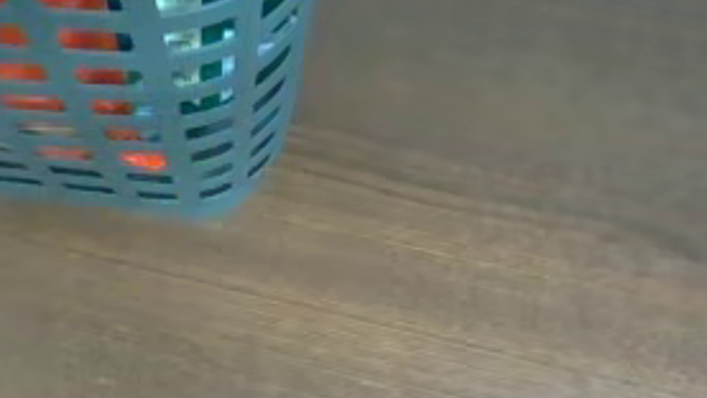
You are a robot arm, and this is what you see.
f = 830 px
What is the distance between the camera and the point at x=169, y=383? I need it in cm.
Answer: 40 centimetres
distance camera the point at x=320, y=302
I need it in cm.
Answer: 43 centimetres
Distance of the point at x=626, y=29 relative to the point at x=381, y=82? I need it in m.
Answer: 0.14 metres
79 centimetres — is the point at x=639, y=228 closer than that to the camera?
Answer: yes
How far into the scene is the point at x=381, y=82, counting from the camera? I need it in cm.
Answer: 49 centimetres
